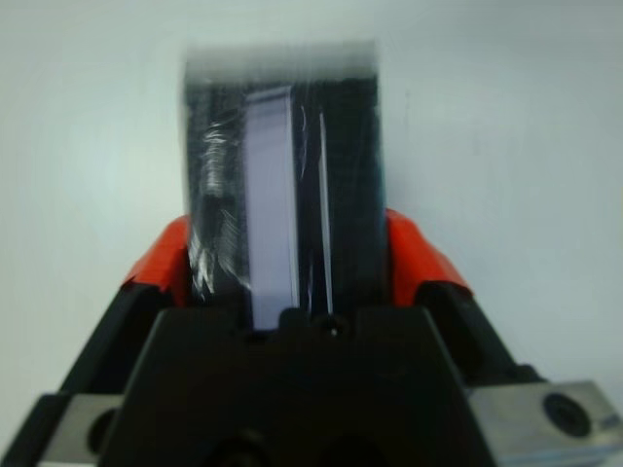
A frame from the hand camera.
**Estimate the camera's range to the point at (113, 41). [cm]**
13.3 cm.

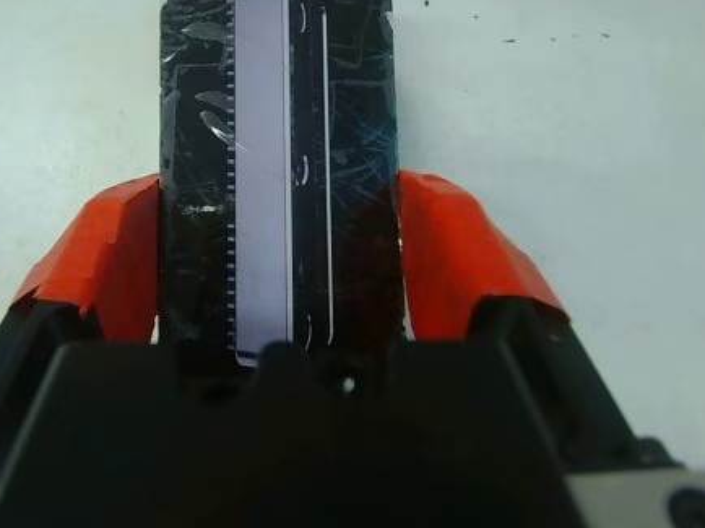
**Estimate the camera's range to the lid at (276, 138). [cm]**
11.0 cm.

